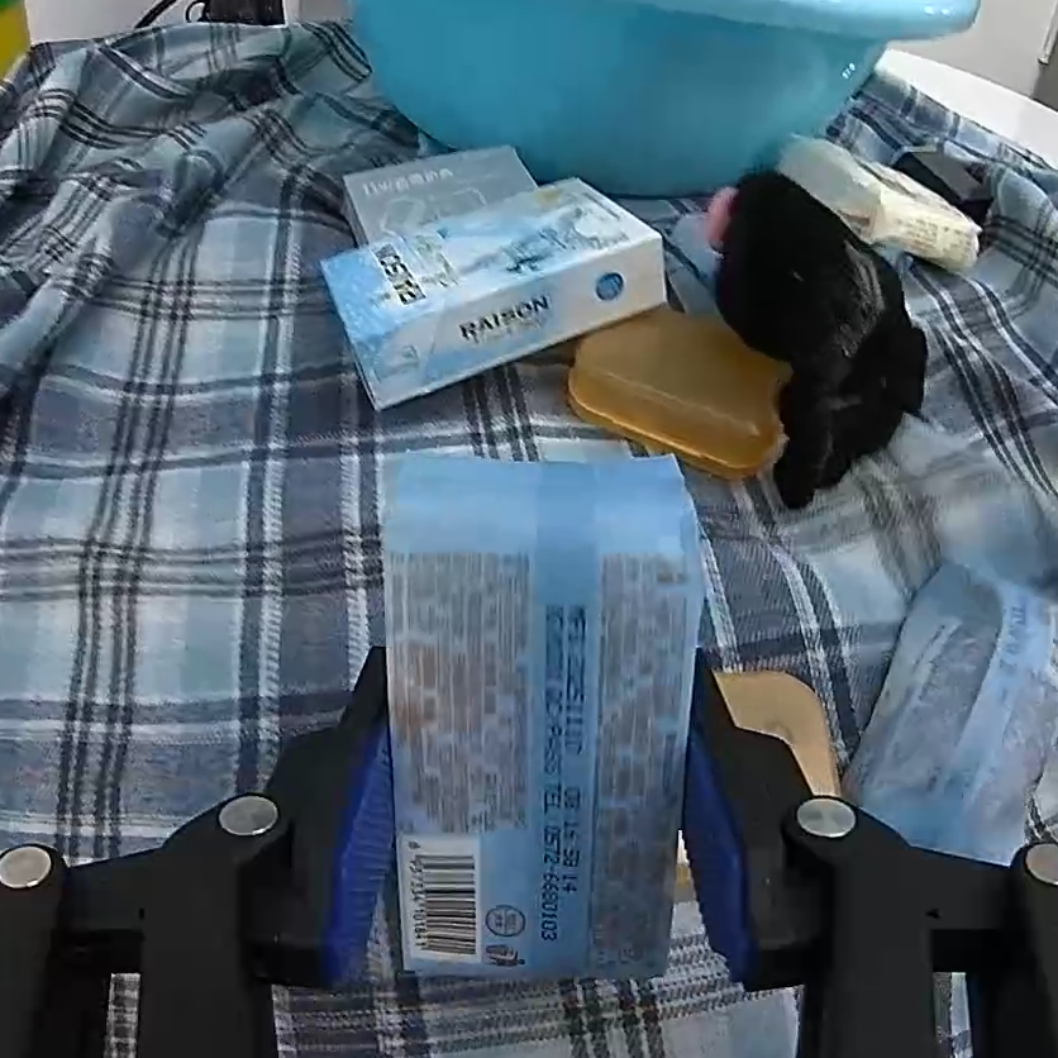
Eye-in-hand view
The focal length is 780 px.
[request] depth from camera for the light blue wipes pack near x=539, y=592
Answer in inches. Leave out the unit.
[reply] 3.7
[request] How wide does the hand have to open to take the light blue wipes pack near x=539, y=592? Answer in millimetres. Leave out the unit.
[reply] 38
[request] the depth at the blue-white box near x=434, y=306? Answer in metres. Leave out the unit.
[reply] 0.193
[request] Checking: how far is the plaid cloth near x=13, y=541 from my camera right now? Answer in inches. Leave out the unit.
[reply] 6.7
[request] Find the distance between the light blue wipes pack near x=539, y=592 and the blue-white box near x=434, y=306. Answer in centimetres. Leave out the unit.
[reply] 11.6
